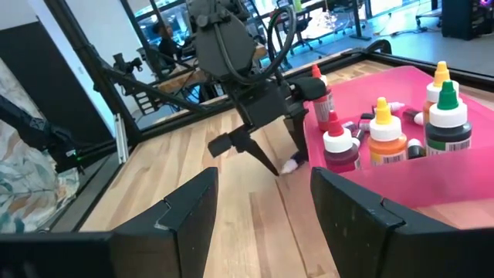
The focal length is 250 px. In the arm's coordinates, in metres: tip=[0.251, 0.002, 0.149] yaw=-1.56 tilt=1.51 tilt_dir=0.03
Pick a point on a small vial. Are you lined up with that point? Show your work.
Small vial: at (412, 115)
Going straight down, the gripper lands: below the image
Gap right in the image ≈ 0.199 m
Gap up in the image ≈ 0.263 m
Image right, in the arm's axes = (cos(yaw), sin(yaw)) = (cos(-1.56), sin(-1.56)) = (0.011, -1.000)
Image up, in the arm's axes = (-sin(yaw), cos(yaw)) = (1.000, 0.011)
Move = gap right × image right + gap up × image up = 0.199 × (0.011, -1.000) + 0.263 × (1.000, 0.011) = (0.265, -0.196) m
Target = tip + move = (0.251, 0.002) + (0.265, -0.196) = (0.516, -0.194) m
Length of the move = √(0.265² + (-0.196)²) = 0.330 m
Lined up (within 0.02 m)? 0.330 ≥ 0.02, so no
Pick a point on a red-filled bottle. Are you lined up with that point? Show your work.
Red-filled bottle: at (342, 157)
Going straight down, the gripper lands: below the image
Gap right in the image ≈ 0.063 m
Gap up in the image ≈ 0.155 m
Image right, in the arm's axes = (cos(yaw), sin(yaw)) = (cos(-1.56), sin(-1.56)) = (0.011, -1.000)
Image up, in the arm's axes = (-sin(yaw), cos(yaw)) = (1.000, 0.011)
Move = gap right × image right + gap up × image up = 0.063 × (0.011, -1.000) + 0.155 × (1.000, 0.011) = (0.156, -0.061) m
Target = tip + move = (0.251, 0.002) + (0.156, -0.061) = (0.407, -0.059) m
Length of the move = √(0.156² + (-0.061)²) = 0.168 m
Lined up (within 0.02 m)? 0.168 ≥ 0.02, so no
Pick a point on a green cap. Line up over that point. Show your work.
Green cap: at (448, 100)
Going straight down, the gripper lands: below the image
Gap right in the image ≈ 0.165 m
Gap up in the image ≈ 0.135 m
Image right, in the arm's axes = (cos(yaw), sin(yaw)) = (cos(-1.56), sin(-1.56)) = (0.011, -1.000)
Image up, in the arm's axes = (-sin(yaw), cos(yaw)) = (1.000, 0.011)
Move = gap right × image right + gap up × image up = 0.165 × (0.011, -1.000) + 0.135 × (1.000, 0.011) = (0.137, -0.164) m
Target = tip + move = (0.251, 0.002) + (0.137, -0.164) = (0.388, -0.162) m
Length of the move = √(0.137² + (-0.164)²) = 0.214 m
Already lined up (within 0.02 m)? 0.214 ≥ 0.02, so no
